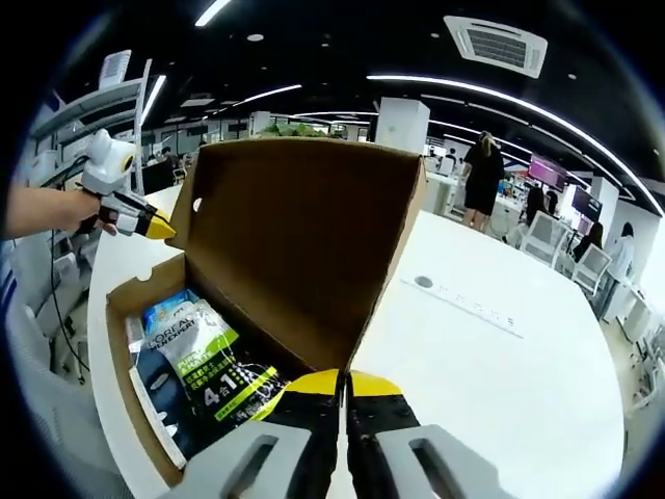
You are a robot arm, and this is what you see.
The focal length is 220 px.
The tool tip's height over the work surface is 13 cm.
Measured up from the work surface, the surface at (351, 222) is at 19 cm.
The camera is 24 cm above the work surface.
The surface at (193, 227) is 13 cm above the work surface.
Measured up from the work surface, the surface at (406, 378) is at 0 cm.
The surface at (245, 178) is 21 cm above the work surface.
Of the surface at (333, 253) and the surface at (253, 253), the surface at (253, 253) is lower.
